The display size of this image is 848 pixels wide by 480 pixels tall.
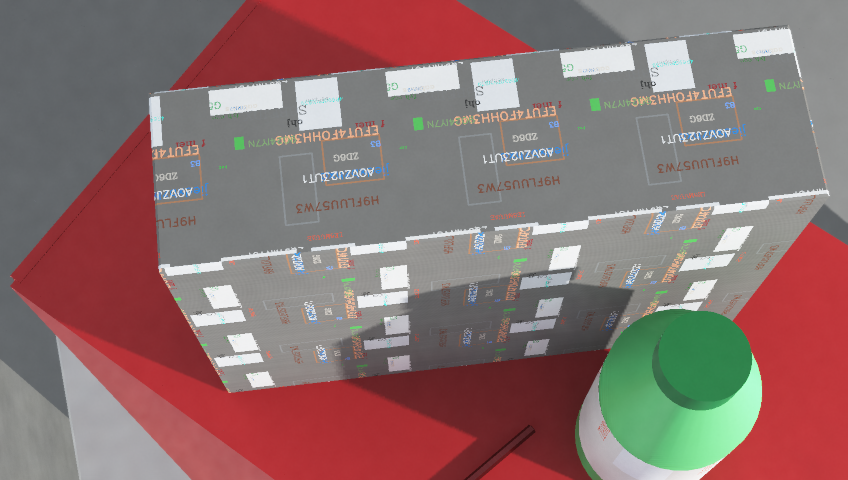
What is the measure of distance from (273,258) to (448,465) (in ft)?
0.572

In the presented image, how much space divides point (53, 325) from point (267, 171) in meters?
0.230

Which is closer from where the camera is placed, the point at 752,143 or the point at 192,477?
the point at 752,143

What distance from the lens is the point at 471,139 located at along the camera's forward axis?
42.5 centimetres

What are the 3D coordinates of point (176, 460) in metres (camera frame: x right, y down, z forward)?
(-0.171, 0.152, 0.935)

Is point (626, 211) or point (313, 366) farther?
point (313, 366)

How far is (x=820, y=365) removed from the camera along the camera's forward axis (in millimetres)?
568

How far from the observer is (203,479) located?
36.17 inches

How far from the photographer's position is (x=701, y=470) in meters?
0.482

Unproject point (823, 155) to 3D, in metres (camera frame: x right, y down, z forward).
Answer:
(0.537, -0.113, 1.822)

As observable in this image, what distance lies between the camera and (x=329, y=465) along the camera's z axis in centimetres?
55.3

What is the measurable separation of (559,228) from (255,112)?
0.335 ft

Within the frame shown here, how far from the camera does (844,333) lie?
57.2 centimetres

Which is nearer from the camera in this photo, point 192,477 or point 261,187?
point 261,187

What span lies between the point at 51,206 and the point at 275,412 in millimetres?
1312

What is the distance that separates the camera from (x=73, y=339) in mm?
604

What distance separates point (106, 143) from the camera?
5.987 ft
